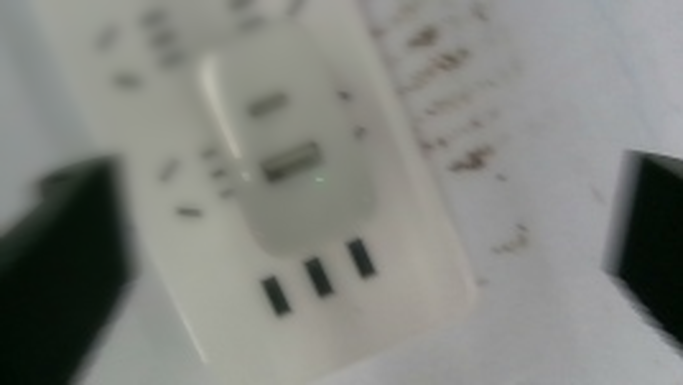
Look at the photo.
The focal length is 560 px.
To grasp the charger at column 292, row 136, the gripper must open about 38 mm.
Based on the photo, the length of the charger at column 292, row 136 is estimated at 65 mm.
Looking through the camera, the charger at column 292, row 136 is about 163 mm away.
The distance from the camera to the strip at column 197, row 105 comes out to 162 mm.
